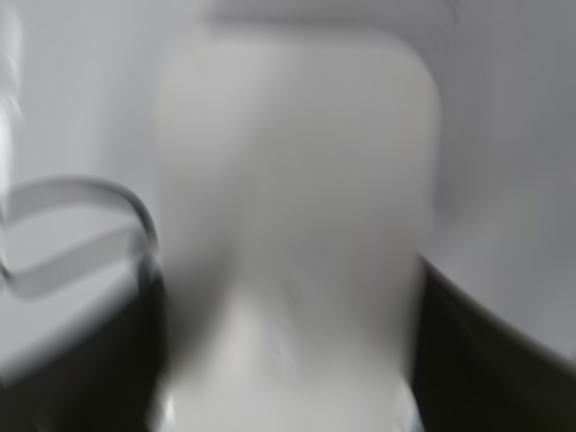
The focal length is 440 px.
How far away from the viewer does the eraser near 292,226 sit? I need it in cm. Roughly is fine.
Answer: 10cm.
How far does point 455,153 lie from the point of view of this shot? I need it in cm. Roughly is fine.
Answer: 14cm.
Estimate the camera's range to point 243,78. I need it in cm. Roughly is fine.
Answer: 9cm.
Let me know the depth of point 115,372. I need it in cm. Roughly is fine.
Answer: 8cm.
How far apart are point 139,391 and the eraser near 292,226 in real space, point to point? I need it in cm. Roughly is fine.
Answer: 5cm.
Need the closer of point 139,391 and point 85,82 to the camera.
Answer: Point 139,391.
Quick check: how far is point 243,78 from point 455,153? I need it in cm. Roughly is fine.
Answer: 8cm.
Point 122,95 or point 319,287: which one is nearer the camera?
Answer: Point 319,287.
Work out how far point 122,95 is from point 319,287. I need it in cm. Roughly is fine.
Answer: 9cm.
